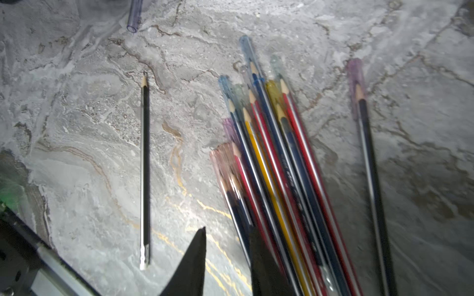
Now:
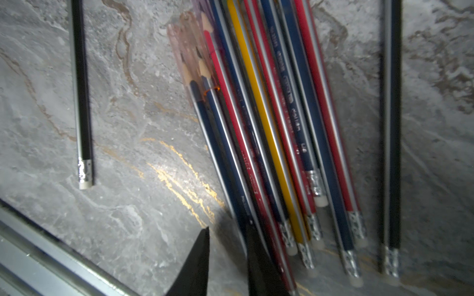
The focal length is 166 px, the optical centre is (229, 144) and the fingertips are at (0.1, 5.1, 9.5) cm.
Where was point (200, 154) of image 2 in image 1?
[232, 243]
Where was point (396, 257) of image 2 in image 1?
out of view
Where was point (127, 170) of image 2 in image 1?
[175, 254]
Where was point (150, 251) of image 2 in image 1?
out of view
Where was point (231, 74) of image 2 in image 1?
[255, 186]
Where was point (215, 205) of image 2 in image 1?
[245, 289]
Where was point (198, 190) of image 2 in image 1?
[231, 274]
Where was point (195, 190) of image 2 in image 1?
[229, 274]
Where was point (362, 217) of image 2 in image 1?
out of view
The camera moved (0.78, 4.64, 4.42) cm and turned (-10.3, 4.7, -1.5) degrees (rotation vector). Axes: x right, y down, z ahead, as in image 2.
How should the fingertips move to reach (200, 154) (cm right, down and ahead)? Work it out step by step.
Same point in image 1: (232, 243)
Lens distortion: small, but non-square pixels can throw off triangulation
Depth by eye ≈ 10.8 cm
Right of the camera = (x − centre x) × depth ÷ focal length = (200 − 229) × 10.8 ÷ 166 = -1.9 cm
Down from the camera = (y − centre y) × depth ÷ focal length = (154 − 144) × 10.8 ÷ 166 = 0.7 cm
Offset = (right, down, depth) − fingertips = (-1.9, 0.7, 10.8) − (0.1, 5.1, 9.5) = (-2.0, -4.4, 1.3) cm
Between the fingers? no
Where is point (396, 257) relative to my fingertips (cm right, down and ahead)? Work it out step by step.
Same point in image 1: out of view, so can't triangulate
Depth by eye ≈ 8.9 cm
Right of the camera ≈ 8.9 cm
Down from the camera ≈ 5.6 cm
Offset = (right, down, depth) − fingertips = (8.9, 5.6, 8.9) − (0.1, 5.1, 9.5) = (8.8, 0.5, -0.6) cm
Between the fingers? no
